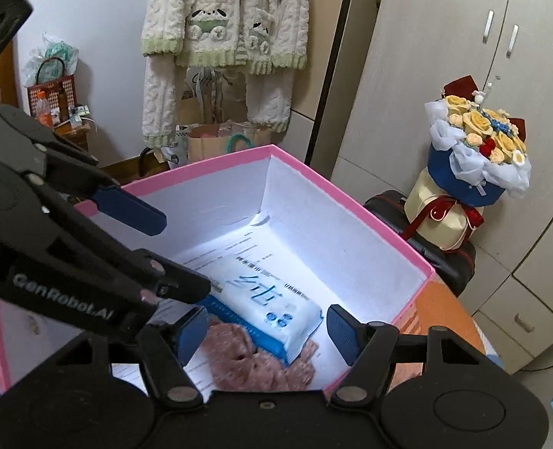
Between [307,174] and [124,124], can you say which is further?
[124,124]

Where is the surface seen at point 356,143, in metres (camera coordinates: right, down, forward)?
(0.265, -0.270, 0.898)

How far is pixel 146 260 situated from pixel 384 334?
0.314 feet

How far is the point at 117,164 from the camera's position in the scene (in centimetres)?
143.2

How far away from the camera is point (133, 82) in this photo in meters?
1.204

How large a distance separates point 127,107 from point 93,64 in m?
0.323

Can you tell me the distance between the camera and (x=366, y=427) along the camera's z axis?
0.045 meters

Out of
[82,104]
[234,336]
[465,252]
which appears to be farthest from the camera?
[82,104]

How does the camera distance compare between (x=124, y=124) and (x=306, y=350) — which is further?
(x=124, y=124)

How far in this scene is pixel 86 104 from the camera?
1094 mm

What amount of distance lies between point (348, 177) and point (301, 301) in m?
0.794

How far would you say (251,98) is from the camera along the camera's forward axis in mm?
1090

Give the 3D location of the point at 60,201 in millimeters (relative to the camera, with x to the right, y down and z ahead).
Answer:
(-79, -10, 83)

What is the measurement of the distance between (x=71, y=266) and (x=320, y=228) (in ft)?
0.801

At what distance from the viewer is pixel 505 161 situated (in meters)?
0.420

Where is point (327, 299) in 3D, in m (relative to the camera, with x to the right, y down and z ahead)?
(0.055, 0.079, 0.294)

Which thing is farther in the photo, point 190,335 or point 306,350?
point 306,350

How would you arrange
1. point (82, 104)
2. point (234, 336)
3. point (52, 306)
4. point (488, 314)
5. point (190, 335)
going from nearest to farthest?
point (52, 306) < point (190, 335) < point (234, 336) < point (488, 314) < point (82, 104)

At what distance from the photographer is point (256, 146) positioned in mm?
1110

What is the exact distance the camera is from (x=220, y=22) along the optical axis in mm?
701

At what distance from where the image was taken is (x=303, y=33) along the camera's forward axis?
2.728 feet

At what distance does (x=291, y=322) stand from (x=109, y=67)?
1.441 metres
